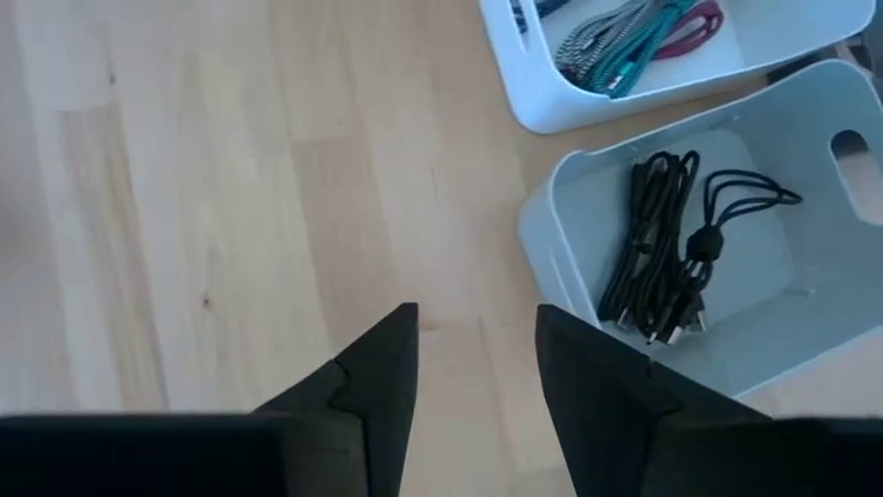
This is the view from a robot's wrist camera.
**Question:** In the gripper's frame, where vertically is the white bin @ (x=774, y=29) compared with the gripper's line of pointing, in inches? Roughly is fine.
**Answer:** 3 in up.

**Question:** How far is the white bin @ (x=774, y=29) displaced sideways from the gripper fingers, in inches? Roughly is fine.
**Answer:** 8 in right.

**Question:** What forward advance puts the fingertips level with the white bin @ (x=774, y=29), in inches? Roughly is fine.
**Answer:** 9 in.

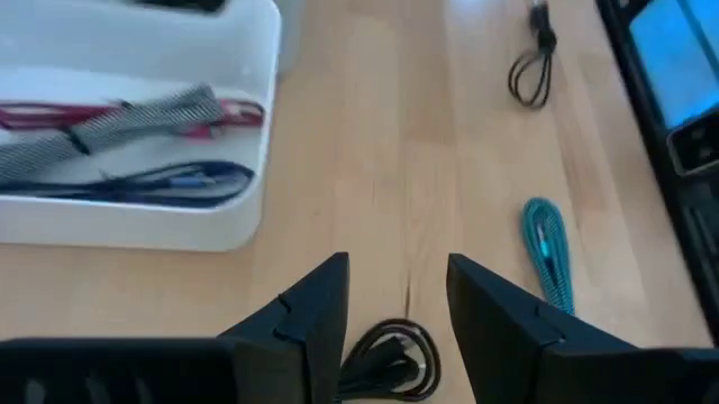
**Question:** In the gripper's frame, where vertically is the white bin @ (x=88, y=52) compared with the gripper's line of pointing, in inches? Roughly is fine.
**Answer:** 3 in up.

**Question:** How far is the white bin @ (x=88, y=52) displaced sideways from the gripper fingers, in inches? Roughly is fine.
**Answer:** 7 in left.

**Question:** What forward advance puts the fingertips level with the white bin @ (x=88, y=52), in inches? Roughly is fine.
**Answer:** 6 in.

